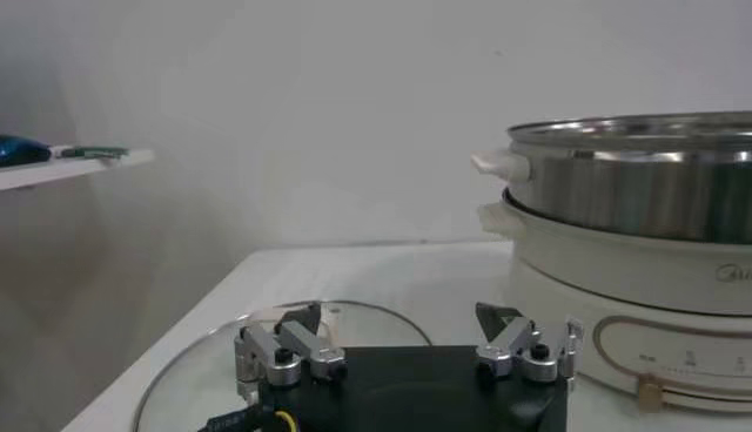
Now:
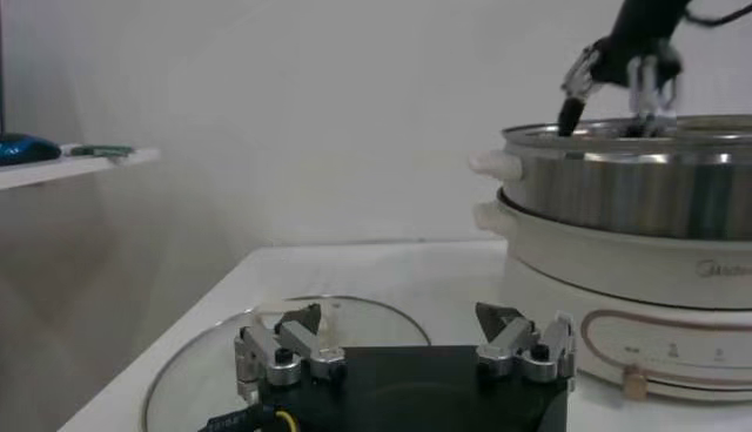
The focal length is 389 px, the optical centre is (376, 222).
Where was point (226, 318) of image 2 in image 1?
[221, 326]
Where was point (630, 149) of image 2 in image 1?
[642, 147]
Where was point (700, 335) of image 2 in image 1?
[721, 342]
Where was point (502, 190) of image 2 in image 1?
[507, 191]
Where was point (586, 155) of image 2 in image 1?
[596, 154]
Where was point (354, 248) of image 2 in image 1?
[354, 250]
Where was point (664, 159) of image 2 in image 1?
[679, 157]
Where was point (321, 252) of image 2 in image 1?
[320, 255]
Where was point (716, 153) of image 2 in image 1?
[735, 151]
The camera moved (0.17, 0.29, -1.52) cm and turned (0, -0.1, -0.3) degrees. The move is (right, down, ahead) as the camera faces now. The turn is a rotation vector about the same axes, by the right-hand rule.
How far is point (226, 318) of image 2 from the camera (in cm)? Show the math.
Match in image 1: (221, 326)
Lens distortion: small
Without the rotation = (221, 326) rotated by (0, 0.1, 0.3) degrees = (221, 325)
Disparity in y = 325 - 318 = 7 px, too small to triangulate
Estimated depth: about 51.3 cm
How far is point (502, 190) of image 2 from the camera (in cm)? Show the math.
Match in image 1: (507, 191)
Lens distortion: small
Without the rotation = (507, 191) rotated by (0, 0.1, 0.3) degrees = (508, 192)
Disparity in x = 508 - 502 = 6 px, too small to triangulate
Estimated depth: about 43.2 cm
